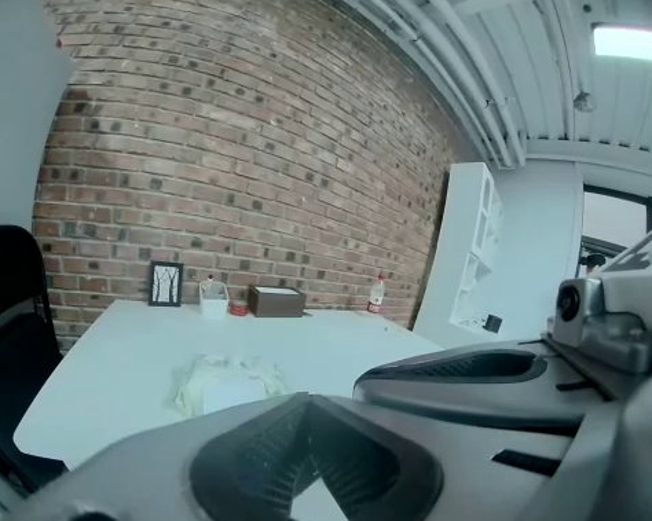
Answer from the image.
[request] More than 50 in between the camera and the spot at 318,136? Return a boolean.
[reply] False
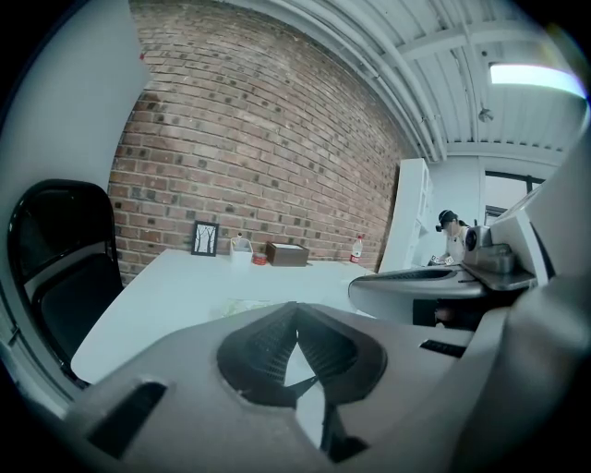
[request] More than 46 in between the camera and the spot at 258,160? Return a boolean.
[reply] False
